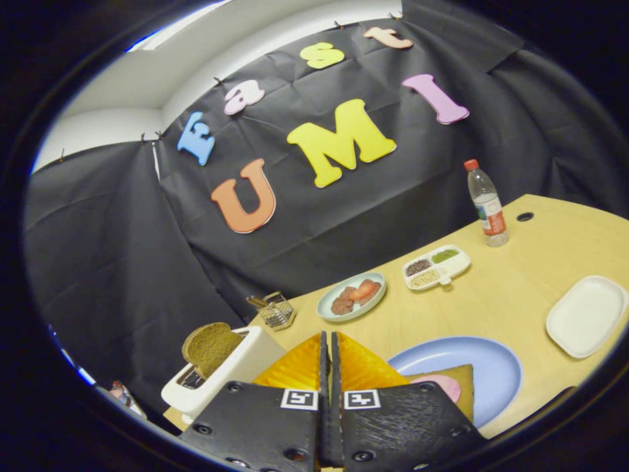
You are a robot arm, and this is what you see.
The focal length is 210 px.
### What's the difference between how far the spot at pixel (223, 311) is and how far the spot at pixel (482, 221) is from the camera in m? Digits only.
0.545

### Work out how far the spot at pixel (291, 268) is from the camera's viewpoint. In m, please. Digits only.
0.900

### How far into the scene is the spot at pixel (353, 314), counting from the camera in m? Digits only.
0.448

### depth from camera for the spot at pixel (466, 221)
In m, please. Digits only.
0.675

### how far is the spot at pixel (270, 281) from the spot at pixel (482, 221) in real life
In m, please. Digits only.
0.861

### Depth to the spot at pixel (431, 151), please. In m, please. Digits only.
0.650

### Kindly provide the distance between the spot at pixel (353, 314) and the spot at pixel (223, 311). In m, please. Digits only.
0.763

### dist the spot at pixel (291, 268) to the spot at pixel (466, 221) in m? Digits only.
0.765

